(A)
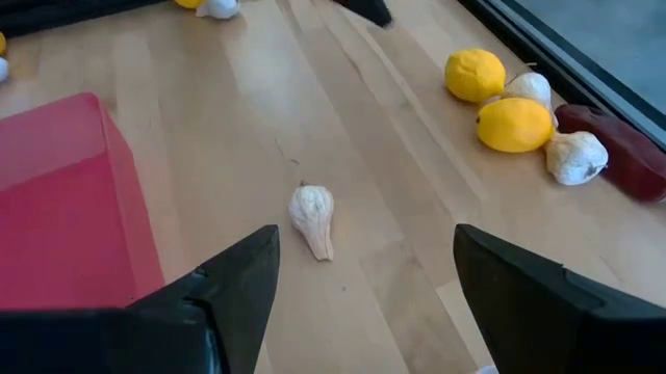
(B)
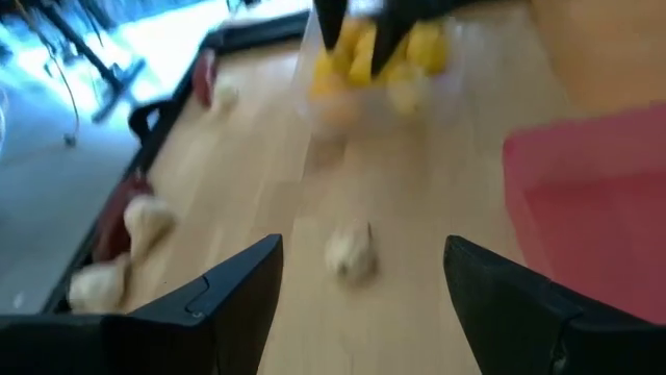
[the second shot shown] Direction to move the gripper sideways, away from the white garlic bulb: right.
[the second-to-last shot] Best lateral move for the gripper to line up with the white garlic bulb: right.
